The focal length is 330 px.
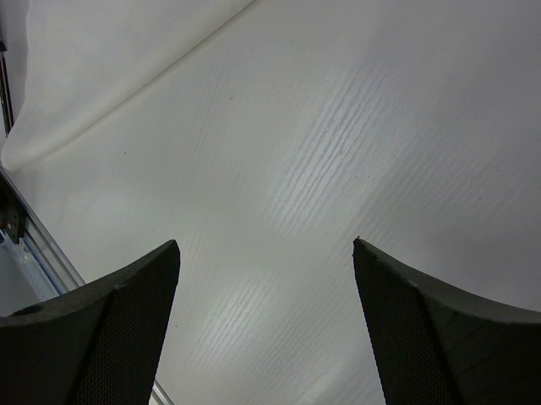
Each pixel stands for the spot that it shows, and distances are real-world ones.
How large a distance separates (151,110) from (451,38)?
0.23 metres

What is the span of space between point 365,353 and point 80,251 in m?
0.36

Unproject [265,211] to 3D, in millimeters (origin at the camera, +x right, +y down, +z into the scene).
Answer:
(-3, 6, 238)

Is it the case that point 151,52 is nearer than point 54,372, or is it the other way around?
point 54,372

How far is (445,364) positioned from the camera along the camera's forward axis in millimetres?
74

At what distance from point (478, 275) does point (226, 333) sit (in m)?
0.20

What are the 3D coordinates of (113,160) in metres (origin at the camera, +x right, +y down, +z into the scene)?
(-0.159, -0.044, 0.337)

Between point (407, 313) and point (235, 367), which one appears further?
point (235, 367)

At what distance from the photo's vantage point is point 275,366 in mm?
256

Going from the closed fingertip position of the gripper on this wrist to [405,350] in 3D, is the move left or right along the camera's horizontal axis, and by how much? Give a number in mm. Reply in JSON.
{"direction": "right", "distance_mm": 42}

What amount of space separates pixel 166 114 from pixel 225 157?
0.245 ft

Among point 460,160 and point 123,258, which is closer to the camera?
point 460,160

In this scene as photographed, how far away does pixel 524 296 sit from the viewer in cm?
15.8

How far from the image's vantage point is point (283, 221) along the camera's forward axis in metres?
0.23

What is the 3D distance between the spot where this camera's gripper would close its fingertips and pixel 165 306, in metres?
0.05

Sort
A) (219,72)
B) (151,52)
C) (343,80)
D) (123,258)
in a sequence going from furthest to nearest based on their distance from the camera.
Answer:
(123,258)
(151,52)
(219,72)
(343,80)

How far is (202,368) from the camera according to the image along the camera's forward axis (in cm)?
30.9

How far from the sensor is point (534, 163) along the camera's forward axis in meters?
0.15

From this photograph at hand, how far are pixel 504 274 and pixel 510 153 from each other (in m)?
0.06

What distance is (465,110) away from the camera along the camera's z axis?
15.9 cm

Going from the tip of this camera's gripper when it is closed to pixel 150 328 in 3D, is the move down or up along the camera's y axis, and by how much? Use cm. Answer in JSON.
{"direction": "down", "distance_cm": 2.3}

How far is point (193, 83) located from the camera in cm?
25.7

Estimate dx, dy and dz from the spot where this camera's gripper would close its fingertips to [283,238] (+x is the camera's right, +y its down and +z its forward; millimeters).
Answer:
(12, 4, 84)

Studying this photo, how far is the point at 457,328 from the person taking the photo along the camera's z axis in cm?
6.9

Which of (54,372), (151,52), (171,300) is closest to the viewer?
(54,372)

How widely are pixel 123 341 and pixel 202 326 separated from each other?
0.22 m

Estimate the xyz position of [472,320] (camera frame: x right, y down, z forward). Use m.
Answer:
(0.040, 0.023, 0.064)
